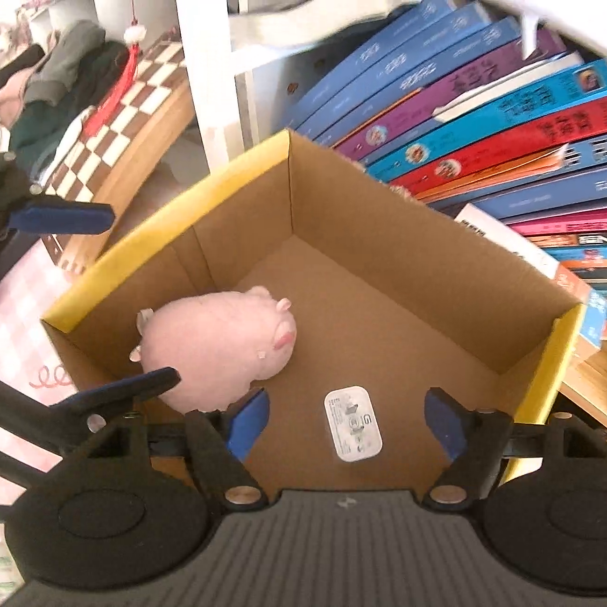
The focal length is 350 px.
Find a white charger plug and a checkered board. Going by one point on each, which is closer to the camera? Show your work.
White charger plug: at (355, 423), depth: about 19.6 cm
Checkered board: at (137, 93), depth: about 26.8 cm
Comparison: 19.6 < 26.8
Answer: white charger plug
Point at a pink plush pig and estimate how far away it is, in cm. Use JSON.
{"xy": [216, 344], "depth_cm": 19.7}
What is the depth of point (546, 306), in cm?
18.6
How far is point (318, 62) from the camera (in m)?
0.308
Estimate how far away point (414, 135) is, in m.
0.247
